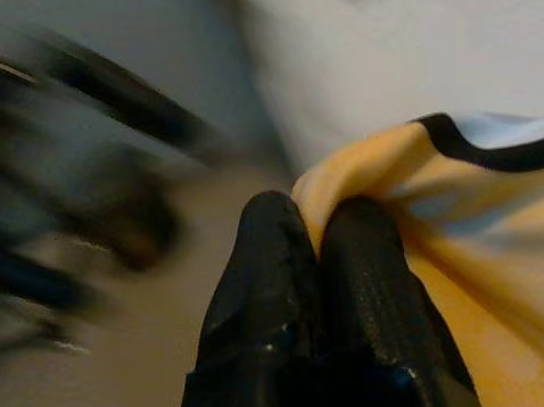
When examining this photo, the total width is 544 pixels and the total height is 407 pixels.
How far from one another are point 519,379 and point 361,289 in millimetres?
46

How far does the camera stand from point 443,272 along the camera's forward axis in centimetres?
9.4

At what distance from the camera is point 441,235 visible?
0.092 metres

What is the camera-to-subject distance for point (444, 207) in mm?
89

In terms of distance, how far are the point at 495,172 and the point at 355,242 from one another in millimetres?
34

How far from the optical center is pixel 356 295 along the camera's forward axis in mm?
65

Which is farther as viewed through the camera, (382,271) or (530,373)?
(530,373)

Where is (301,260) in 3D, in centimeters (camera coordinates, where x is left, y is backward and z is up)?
(-0.4, -7.2, -0.9)

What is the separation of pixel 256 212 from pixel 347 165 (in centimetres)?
1.9

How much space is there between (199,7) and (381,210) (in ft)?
2.696

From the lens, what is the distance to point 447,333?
66 millimetres

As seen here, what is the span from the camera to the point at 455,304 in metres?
0.092

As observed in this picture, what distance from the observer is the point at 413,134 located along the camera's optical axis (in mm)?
86

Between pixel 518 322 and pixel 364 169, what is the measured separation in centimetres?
4.1

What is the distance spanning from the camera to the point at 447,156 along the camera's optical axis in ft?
0.286

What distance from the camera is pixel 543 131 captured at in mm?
90

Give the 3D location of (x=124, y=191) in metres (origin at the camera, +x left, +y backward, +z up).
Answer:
(0.237, -0.739, 0.020)

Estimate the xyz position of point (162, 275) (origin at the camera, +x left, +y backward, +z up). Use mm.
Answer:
(176, -745, -114)
